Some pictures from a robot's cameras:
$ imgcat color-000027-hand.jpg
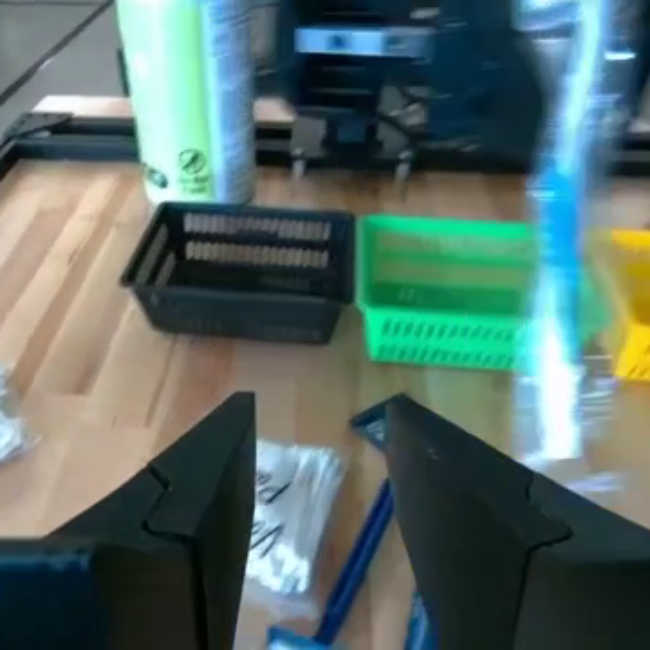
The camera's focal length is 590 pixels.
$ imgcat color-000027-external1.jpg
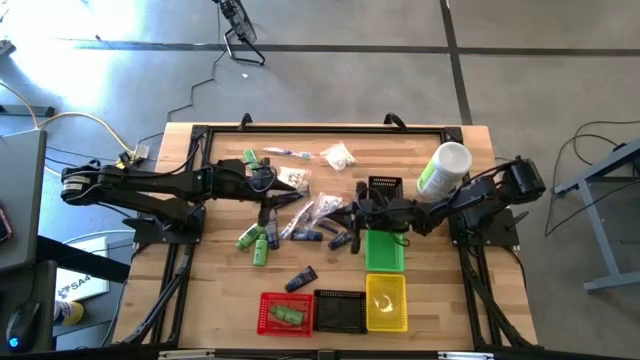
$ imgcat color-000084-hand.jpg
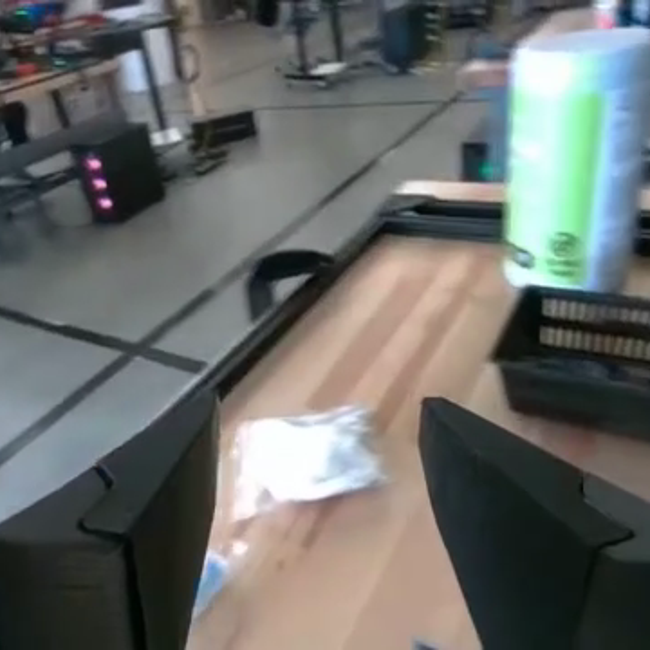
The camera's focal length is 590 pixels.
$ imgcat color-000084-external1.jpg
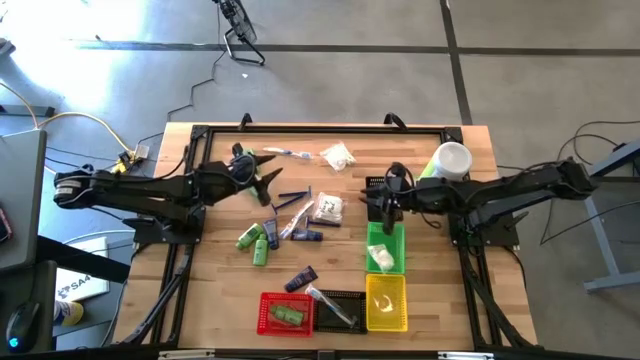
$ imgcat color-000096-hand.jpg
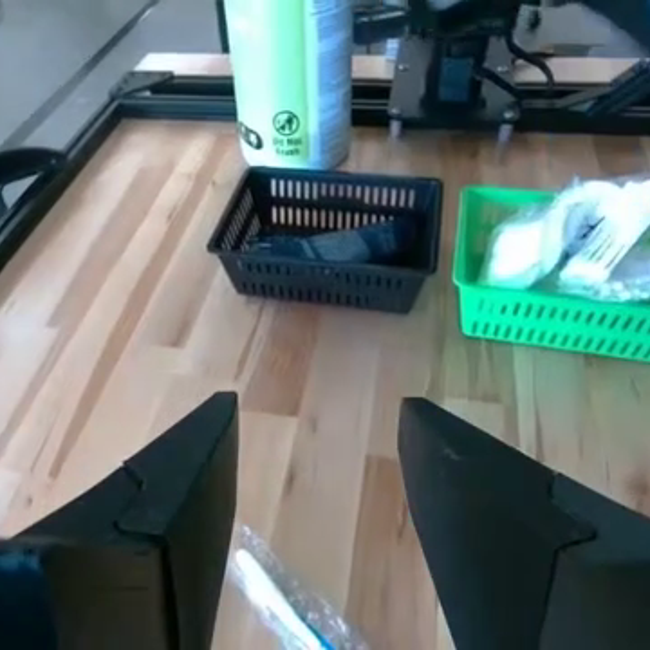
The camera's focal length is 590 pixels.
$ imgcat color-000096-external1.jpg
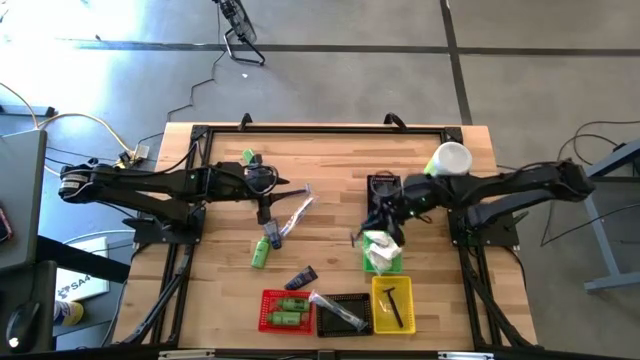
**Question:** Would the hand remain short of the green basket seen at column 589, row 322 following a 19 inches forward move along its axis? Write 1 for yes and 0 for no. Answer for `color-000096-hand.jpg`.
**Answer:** 0

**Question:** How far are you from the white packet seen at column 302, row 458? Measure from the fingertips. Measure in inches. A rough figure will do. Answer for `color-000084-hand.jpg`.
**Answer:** 12

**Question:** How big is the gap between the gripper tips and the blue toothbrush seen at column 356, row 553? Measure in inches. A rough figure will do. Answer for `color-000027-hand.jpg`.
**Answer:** 9

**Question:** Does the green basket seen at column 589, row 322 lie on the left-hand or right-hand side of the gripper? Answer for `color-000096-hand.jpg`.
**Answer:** right

